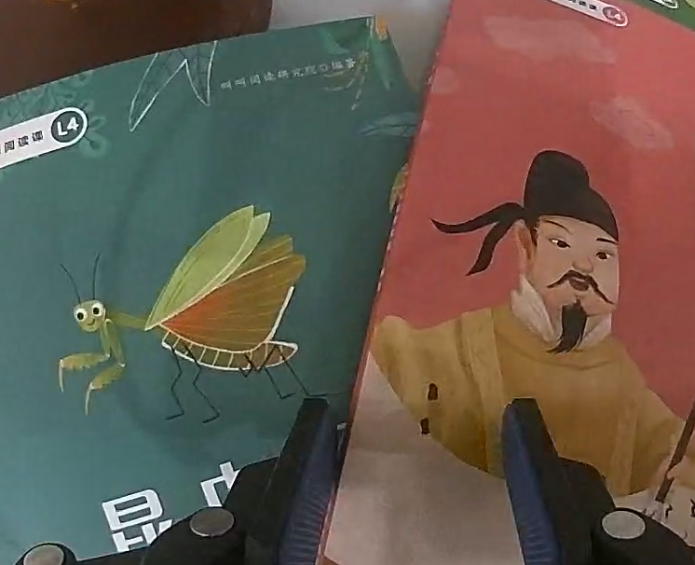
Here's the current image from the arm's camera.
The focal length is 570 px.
### From the camera's point of view, how much farther is the spot at x=292, y=4 than the spot at x=515, y=438? (Unit: meters) Reply in plain English.
Close to 0.093 m.

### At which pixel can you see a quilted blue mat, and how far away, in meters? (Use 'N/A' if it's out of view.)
N/A

### I'd like the distance from the camera to the red book @ x=592, y=225. (Unit: meters) Reply in plain English. (Use 'N/A' if it's out of view.)
Approximately 0.143 m.

